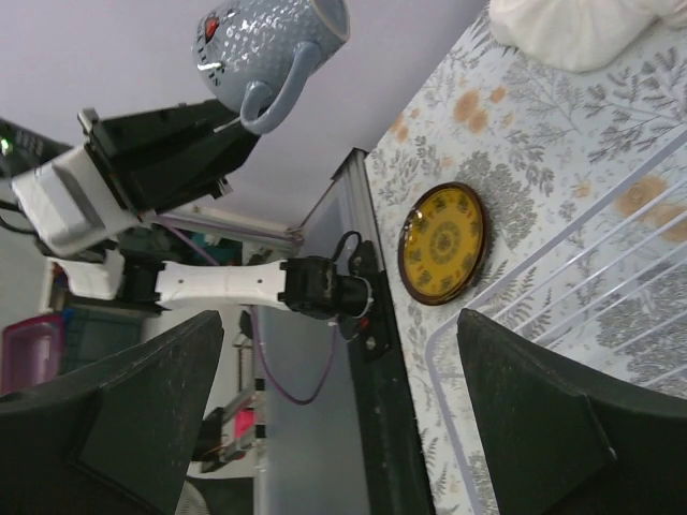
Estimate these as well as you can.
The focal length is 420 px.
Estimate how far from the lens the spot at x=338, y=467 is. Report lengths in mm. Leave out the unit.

667

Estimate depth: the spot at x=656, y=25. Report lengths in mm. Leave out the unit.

368

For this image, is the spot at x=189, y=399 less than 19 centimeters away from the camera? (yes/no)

Yes

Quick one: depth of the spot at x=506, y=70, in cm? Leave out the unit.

51.8

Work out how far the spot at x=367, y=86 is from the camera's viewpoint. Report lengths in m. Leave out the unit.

0.704

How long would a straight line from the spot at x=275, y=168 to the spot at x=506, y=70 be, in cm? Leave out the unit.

47.1

